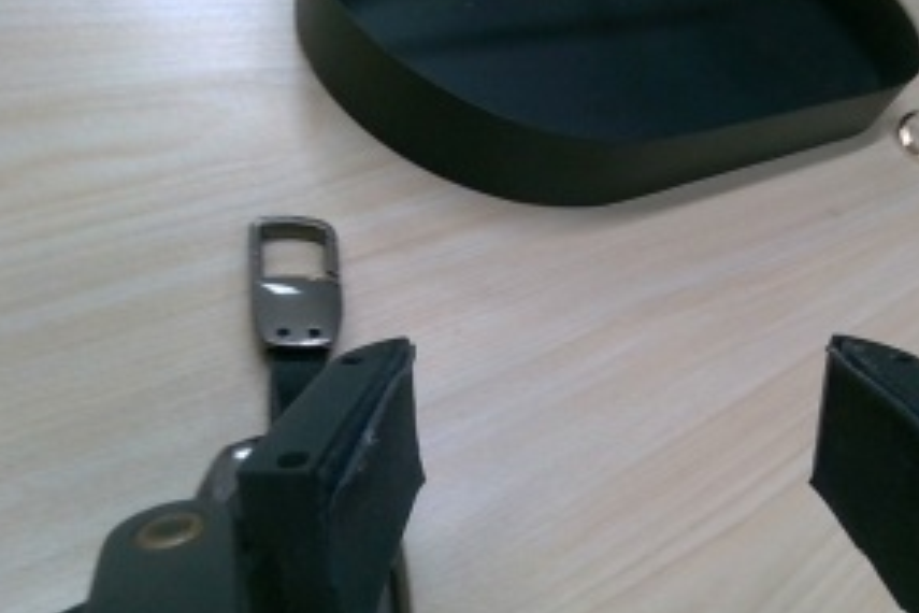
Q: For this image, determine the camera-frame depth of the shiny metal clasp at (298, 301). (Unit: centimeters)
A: 16.6 centimeters
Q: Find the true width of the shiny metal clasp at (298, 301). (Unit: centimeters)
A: 2.0 centimeters
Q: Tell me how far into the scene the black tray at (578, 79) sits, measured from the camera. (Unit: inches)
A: 10.4 inches
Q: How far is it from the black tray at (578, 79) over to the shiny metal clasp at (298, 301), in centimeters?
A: 15.1 centimeters
